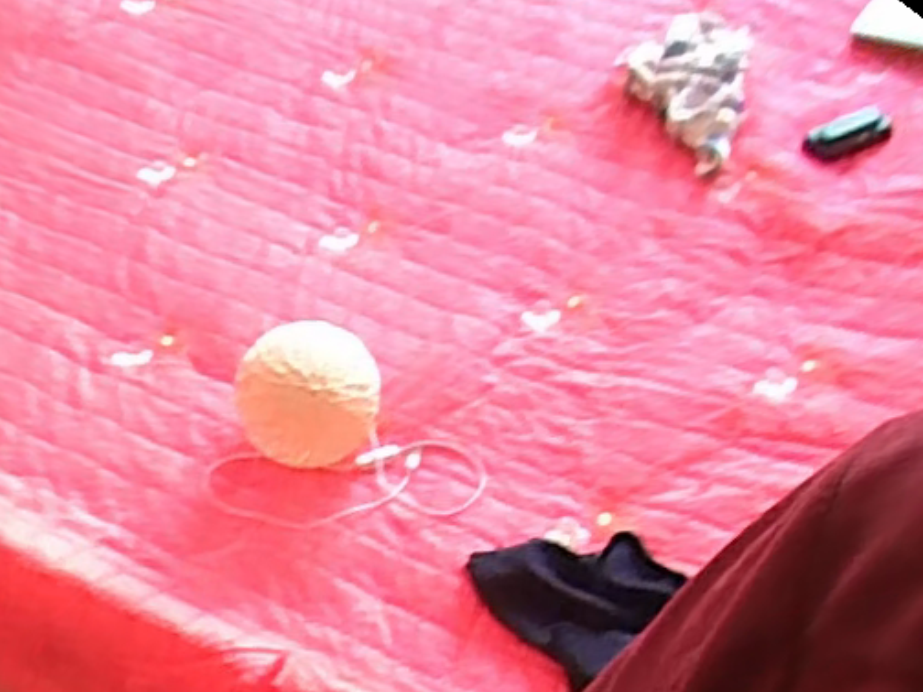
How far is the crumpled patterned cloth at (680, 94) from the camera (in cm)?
147.8
